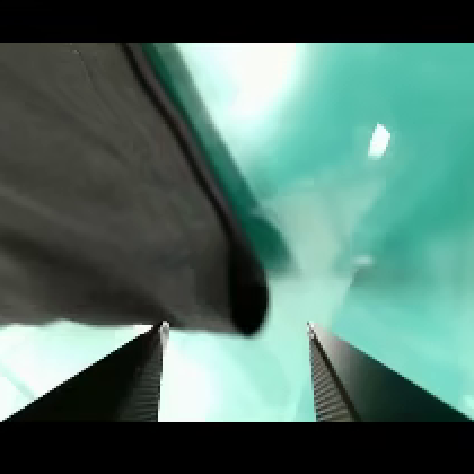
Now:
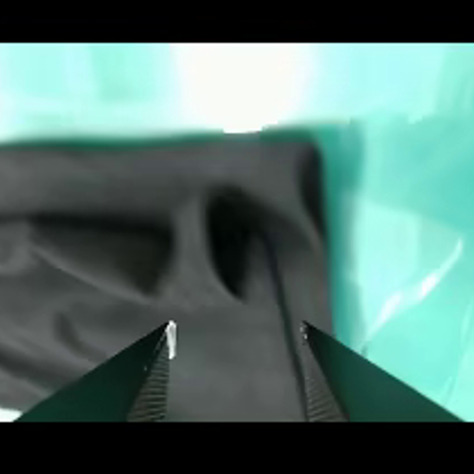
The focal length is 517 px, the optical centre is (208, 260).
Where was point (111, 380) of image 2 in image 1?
on the gripper
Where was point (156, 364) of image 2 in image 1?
on the gripper
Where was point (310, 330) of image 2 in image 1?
on the gripper
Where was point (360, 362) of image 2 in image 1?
on the gripper
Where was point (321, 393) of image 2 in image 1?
on the gripper
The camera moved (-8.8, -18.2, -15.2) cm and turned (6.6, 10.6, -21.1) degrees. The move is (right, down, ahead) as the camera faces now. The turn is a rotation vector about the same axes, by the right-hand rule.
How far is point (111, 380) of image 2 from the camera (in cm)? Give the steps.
Same point in image 1: it moves with the camera, so can't triangulate
Estimated depth ≈ 12.3 cm
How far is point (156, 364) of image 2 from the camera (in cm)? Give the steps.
Same point in image 1: it moves with the camera, so can't triangulate
Estimated depth ≈ 14.1 cm
